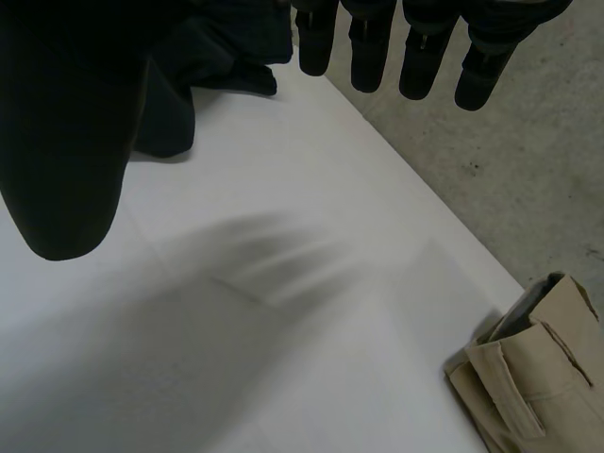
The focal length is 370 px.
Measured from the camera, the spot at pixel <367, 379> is 23.4 cm away.
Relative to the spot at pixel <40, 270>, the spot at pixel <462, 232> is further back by 42.1 cm.
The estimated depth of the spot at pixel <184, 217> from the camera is 23.4 cm.
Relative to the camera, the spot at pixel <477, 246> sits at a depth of 57.8 cm.
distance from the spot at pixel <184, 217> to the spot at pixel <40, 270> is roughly 8.7 cm
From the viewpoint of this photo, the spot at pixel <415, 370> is 26.9 cm away.
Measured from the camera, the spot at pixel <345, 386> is 22.0 cm away.
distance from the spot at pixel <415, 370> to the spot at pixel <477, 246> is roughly 37.1 cm
